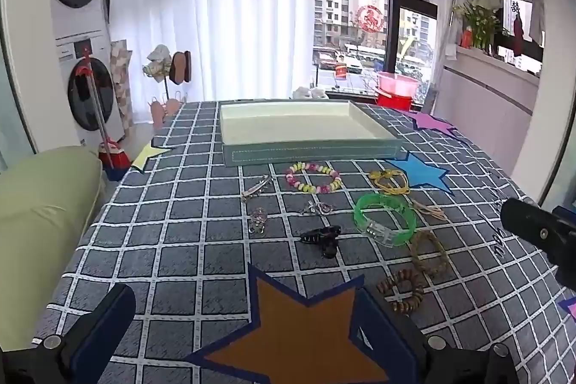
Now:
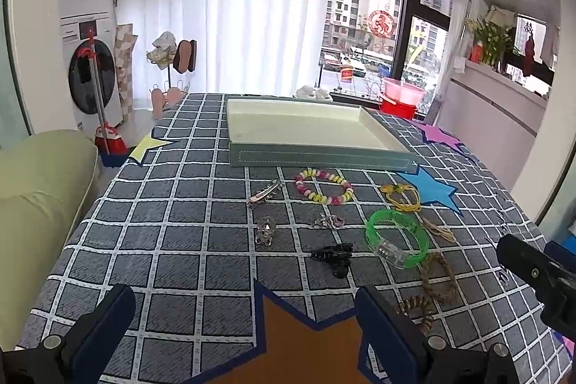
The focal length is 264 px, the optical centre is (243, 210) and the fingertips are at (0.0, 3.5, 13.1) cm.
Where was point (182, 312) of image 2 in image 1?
[183, 296]
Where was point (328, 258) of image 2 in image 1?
[317, 241]
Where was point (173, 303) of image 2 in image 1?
[176, 288]
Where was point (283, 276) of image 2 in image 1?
[275, 259]
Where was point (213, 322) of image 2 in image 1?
[212, 302]
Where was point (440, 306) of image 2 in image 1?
[431, 280]
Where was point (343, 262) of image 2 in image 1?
[331, 242]
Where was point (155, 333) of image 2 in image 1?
[160, 315]
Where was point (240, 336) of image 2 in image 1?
[236, 313]
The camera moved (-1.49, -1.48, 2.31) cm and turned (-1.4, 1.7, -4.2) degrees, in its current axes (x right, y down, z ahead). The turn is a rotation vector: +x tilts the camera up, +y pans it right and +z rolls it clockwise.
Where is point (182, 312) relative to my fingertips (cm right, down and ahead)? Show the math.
In image 1: (183, 296)
Lens distortion: too large to triangulate
Depth by eye ≈ 18.5 cm
Right of the camera ≈ -4.6 cm
Down from the camera ≈ 7.7 cm
Offset = (right, down, depth) - fingertips = (-4.6, 7.7, 18.5) - (0.0, 3.5, 13.1) = (-4.6, 4.2, 5.4) cm
Between the fingers? no
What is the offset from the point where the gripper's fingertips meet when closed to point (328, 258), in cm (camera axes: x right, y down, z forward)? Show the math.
In image 1: (317, 241)
Lens distortion: too large to triangulate
Depth by eye ≈ 22.4 cm
Right of the camera ≈ 7.6 cm
Down from the camera ≈ 4.3 cm
Offset = (right, down, depth) - fingertips = (7.6, 4.3, 22.4) - (0.0, 3.5, 13.1) = (7.6, 0.8, 9.3) cm
Between the fingers? no
